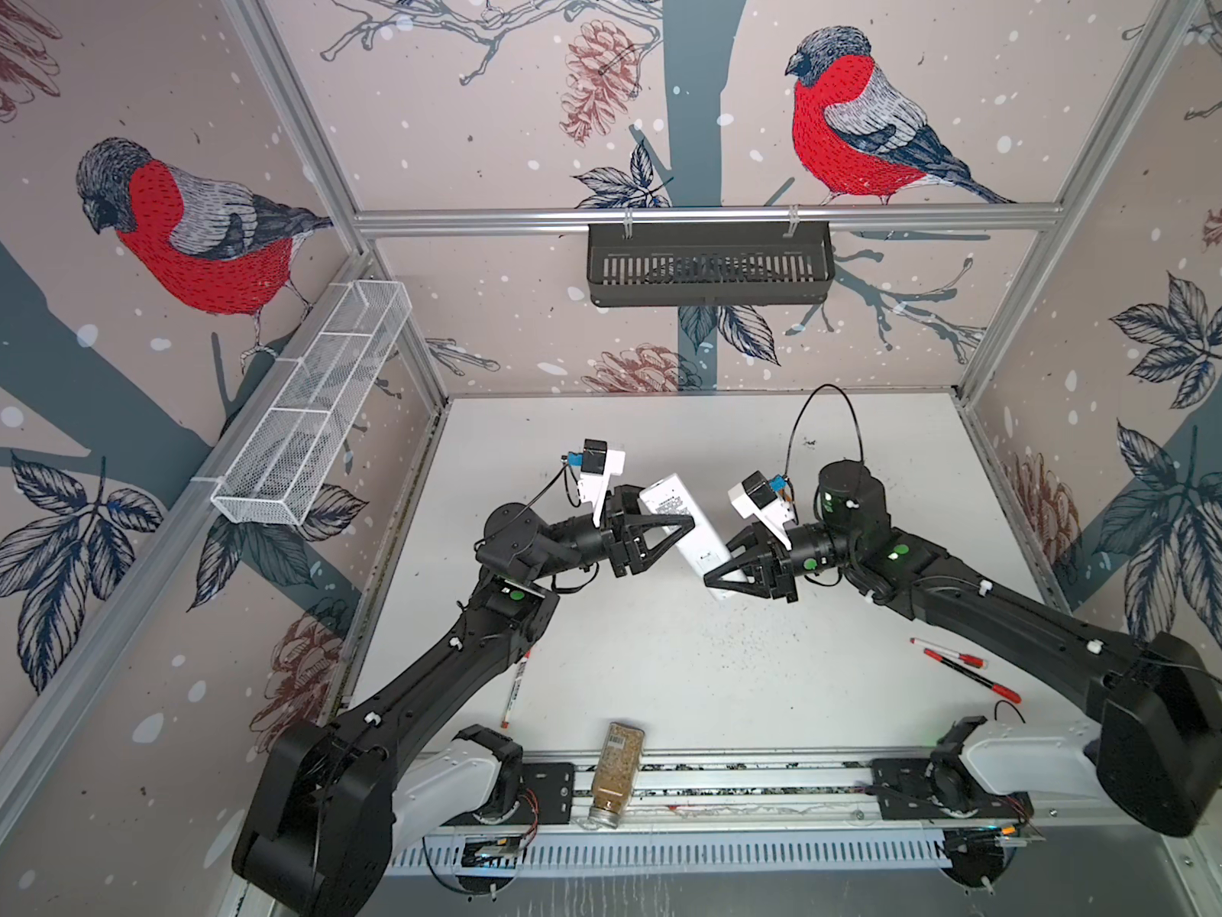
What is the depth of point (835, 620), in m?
0.90
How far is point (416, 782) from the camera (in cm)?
52.8
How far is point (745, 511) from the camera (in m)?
0.63
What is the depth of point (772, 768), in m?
0.78
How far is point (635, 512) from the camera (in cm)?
68.7
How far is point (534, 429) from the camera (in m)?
1.21
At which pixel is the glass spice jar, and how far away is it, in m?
(619, 759), 0.734 m
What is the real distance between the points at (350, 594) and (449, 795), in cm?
54.5
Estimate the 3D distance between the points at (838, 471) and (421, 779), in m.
0.53
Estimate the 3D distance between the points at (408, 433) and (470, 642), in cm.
80.3
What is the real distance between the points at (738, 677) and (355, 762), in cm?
56.4
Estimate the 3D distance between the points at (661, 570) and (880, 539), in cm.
25.3
